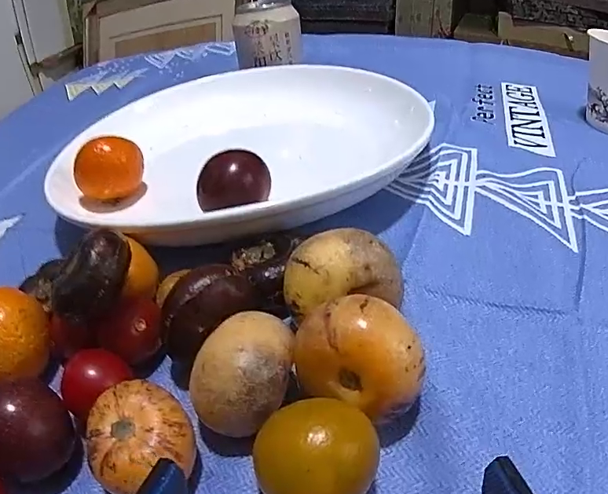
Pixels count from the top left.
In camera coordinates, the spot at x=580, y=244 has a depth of 22.7 cm.
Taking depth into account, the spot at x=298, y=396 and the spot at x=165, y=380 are 6.2 cm apart.
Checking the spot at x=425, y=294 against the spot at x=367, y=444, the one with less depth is the spot at x=367, y=444.
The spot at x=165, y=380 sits 18.6 cm from the camera.
